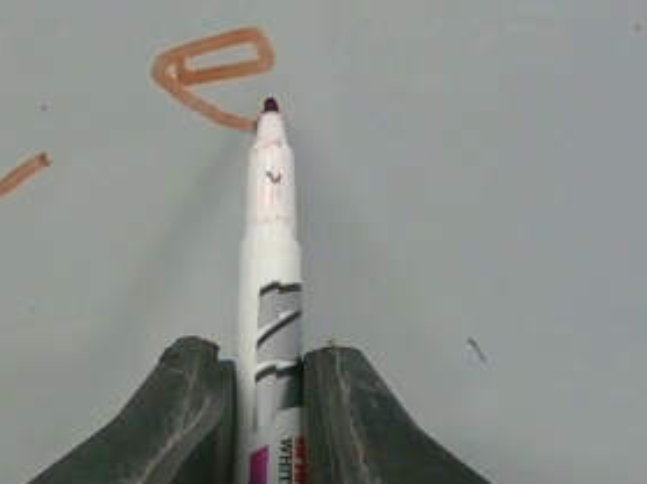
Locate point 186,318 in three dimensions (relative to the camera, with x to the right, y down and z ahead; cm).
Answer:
(-2.7, 1.5, 19.4)

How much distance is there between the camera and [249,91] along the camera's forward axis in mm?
174

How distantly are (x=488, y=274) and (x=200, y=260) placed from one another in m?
0.057

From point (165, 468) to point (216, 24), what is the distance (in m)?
0.096

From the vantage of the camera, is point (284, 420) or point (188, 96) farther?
point (188, 96)

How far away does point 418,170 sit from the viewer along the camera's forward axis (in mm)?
187

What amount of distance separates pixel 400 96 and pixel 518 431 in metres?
0.084

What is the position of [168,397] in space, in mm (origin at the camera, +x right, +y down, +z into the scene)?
(-18, 18, 114)

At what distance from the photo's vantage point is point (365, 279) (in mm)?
196

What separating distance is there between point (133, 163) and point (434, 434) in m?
0.090

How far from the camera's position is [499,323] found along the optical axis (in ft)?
0.677

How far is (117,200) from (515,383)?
9.3 cm

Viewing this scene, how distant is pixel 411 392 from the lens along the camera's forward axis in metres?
0.211

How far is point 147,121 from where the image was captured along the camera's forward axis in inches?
6.85

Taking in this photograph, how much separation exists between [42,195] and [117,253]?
1.7 cm

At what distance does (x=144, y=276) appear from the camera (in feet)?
0.617

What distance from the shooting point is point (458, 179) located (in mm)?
189

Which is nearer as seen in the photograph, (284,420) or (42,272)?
(284,420)

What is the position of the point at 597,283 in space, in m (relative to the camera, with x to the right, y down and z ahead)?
(0.055, 0.008, 0.206)

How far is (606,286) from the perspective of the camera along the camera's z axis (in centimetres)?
20.6
